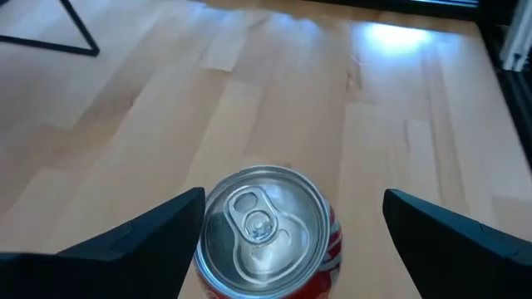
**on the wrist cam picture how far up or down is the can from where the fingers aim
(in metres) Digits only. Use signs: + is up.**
-0.016

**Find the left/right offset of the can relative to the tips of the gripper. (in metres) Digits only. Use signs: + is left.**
0.010

